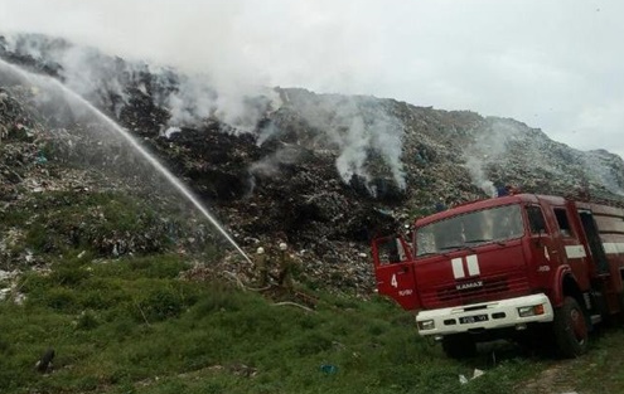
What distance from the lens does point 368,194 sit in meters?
23.0

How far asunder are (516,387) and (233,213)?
13.7 meters

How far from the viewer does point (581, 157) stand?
37863mm

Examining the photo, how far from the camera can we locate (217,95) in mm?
28015

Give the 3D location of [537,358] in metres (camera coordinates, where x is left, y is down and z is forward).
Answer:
(-3.38, 2.41, 9.05)

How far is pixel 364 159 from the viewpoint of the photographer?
83.9 ft

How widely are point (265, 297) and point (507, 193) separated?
674 centimetres

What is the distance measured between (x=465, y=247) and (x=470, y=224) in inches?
16.6

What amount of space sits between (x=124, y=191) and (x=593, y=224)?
13533 mm

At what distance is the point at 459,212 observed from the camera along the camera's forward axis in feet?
30.6

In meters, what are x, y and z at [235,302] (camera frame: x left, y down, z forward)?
(1.67, 2.30, 12.96)

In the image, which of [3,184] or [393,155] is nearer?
[3,184]

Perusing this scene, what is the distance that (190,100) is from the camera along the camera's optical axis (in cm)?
2697

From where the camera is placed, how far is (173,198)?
1974 cm

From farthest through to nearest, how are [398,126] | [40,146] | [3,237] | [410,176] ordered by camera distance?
[398,126], [410,176], [40,146], [3,237]

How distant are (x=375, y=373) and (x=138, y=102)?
19904 millimetres

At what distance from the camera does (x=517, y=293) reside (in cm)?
843

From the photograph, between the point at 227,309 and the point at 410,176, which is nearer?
the point at 227,309

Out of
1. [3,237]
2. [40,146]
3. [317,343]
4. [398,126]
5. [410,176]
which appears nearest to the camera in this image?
[317,343]

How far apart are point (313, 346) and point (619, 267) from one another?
19.8ft

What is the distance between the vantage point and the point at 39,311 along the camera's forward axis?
12461 millimetres

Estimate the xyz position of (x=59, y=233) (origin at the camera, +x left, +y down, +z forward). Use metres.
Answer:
(6.83, 0.99, 16.04)
